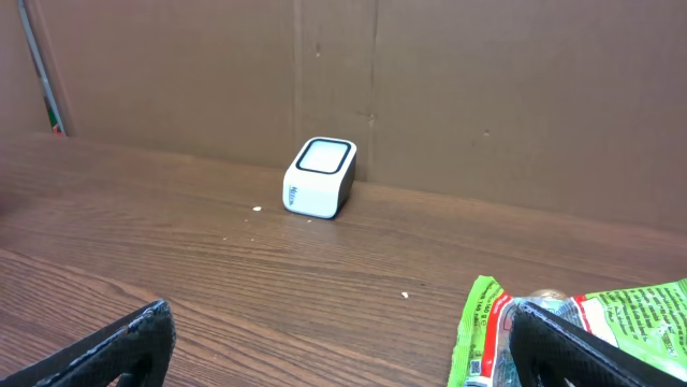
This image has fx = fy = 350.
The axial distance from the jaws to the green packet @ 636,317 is 4.3 inches.
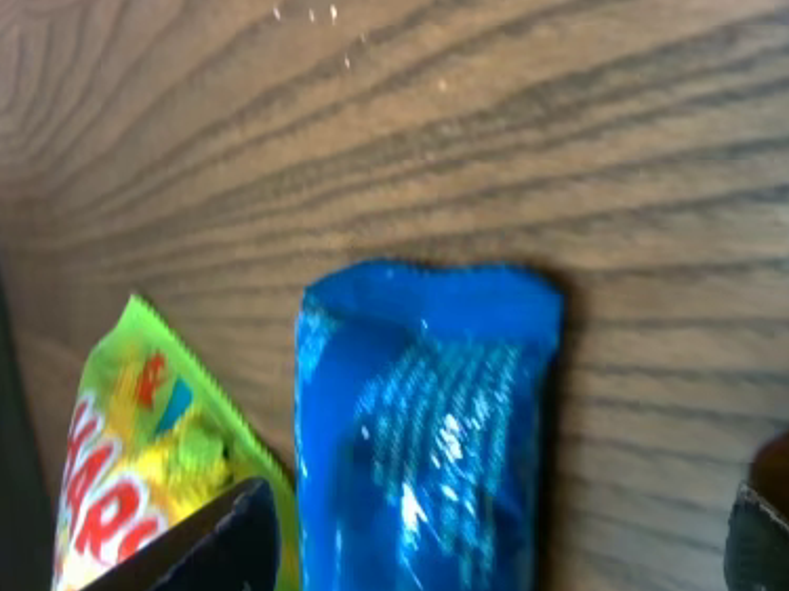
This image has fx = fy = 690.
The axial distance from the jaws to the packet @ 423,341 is 0.9 inches.
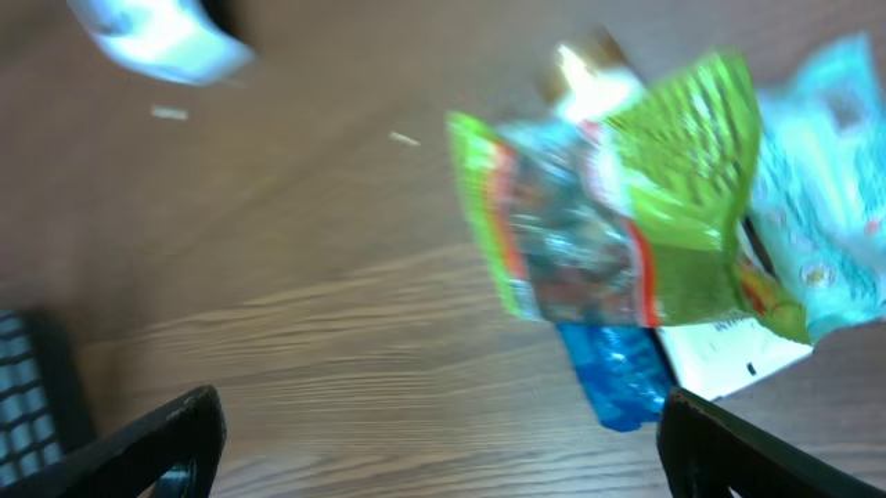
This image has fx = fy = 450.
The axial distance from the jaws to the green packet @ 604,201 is 5.4 inches.
